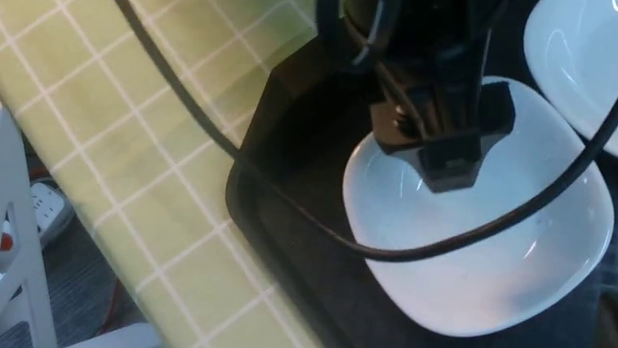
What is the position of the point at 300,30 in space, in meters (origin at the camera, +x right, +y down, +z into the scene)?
(-0.005, -0.085, 0.436)

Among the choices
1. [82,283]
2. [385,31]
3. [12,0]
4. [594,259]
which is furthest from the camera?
[82,283]

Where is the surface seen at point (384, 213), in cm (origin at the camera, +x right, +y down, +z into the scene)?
(3.8, 2.0, 37.4)

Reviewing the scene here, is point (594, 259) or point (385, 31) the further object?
point (594, 259)

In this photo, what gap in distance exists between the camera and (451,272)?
368 millimetres

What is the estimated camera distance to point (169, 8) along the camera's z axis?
459 mm

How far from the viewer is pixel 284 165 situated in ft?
1.358

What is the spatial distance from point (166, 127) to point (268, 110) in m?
0.070

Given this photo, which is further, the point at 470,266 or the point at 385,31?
the point at 470,266

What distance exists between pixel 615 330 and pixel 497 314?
0.250 m

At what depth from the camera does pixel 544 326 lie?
0.361m

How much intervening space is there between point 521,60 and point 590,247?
11.6cm

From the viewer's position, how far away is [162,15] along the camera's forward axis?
18.09 inches

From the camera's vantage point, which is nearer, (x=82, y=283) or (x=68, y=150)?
(x=68, y=150)

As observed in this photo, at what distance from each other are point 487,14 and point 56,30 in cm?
32.1

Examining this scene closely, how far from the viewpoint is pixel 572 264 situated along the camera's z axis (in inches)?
13.37

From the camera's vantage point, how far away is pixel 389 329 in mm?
378

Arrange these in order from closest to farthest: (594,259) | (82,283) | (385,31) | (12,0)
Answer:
1. (385,31)
2. (594,259)
3. (12,0)
4. (82,283)

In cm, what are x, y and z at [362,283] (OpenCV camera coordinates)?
(2.8, 5.7, 38.8)

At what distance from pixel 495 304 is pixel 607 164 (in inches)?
3.88

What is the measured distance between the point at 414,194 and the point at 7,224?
0.950ft

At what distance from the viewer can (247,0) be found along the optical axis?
44.9 centimetres

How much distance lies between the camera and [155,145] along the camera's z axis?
43.7 cm
